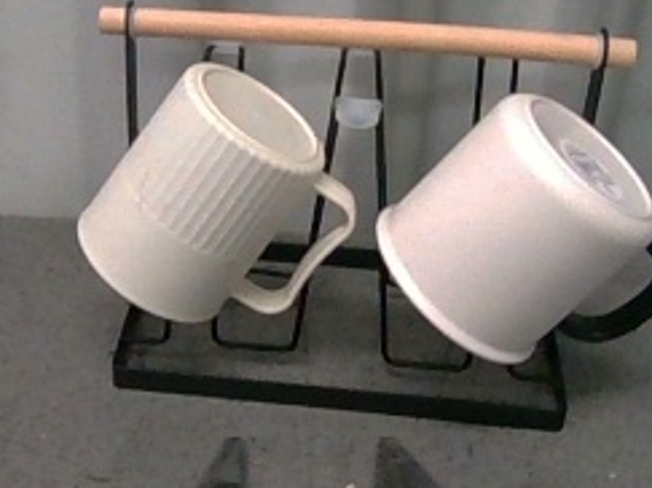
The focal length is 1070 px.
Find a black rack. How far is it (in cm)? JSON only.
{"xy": [366, 357], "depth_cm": 56.6}
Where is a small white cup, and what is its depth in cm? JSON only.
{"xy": [224, 164], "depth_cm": 45.5}
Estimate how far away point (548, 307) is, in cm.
45.6
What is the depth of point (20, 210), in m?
0.710
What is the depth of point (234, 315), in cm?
59.3
